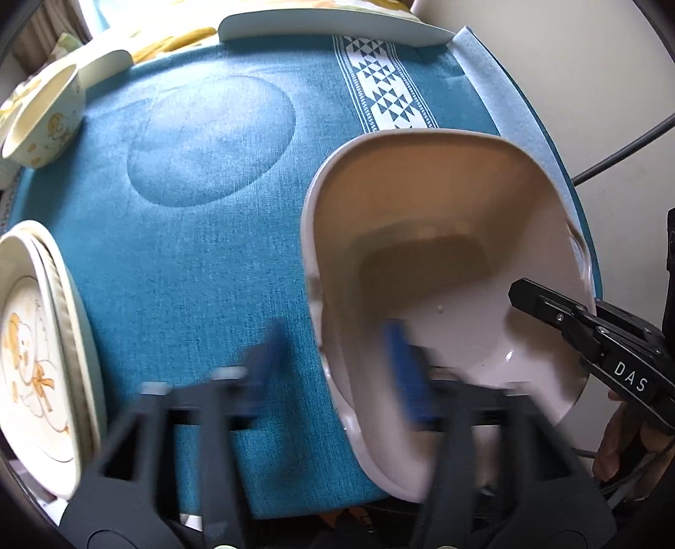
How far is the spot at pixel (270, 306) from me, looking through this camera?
Approx. 139 mm
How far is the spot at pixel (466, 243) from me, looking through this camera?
Approx. 145 mm
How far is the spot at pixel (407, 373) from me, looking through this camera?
Approx. 76 mm
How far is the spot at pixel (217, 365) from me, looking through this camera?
Approx. 125 mm
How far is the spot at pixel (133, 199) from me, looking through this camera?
Approx. 138 mm
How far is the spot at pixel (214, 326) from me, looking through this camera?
Approx. 130 mm
